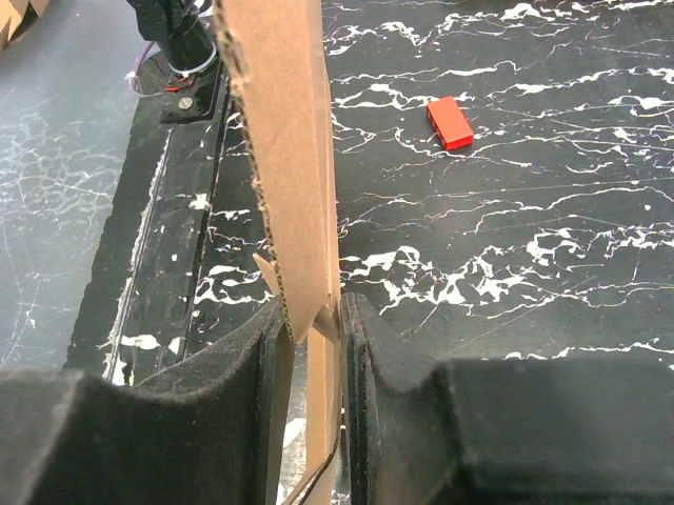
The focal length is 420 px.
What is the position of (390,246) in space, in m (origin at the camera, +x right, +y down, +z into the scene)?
(0.048, -0.009, 0.384)

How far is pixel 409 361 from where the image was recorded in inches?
3.21

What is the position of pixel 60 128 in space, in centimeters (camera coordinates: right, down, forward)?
(-37.8, -17.4, 55.9)

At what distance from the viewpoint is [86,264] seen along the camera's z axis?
0.44m

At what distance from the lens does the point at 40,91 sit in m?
0.61

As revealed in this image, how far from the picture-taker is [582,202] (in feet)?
1.21

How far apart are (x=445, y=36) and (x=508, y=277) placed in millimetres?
316

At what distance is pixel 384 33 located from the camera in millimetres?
515

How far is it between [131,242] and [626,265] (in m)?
0.47

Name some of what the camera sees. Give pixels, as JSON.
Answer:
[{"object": "cardboard", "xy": [284, 126]}]

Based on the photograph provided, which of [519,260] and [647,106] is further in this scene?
[647,106]

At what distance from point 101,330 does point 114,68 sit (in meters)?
0.41

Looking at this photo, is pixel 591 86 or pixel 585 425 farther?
pixel 591 86

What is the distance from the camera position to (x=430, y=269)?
367 millimetres

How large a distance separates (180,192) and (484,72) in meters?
0.36

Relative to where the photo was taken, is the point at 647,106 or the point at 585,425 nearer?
the point at 585,425

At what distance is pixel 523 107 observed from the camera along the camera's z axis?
1.393 feet

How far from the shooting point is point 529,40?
465 mm
